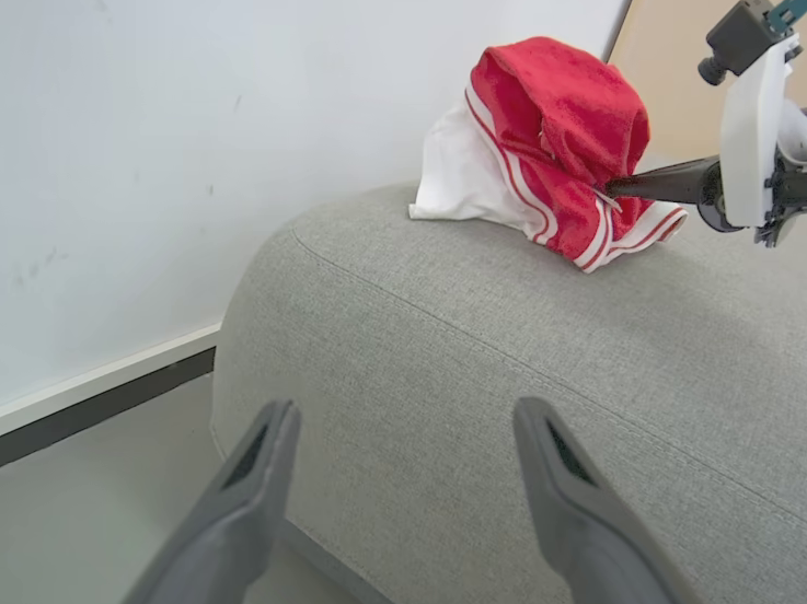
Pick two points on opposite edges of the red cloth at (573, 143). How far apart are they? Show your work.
Actual span ≈ 16.6 cm
Edge pixels: (525, 40), (623, 251)
Apparent span = sqrt((623 - 525)^2 + (251 - 40)^2) = 233 px
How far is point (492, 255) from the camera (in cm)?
38.0
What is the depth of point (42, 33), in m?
0.398
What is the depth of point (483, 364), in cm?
32.7
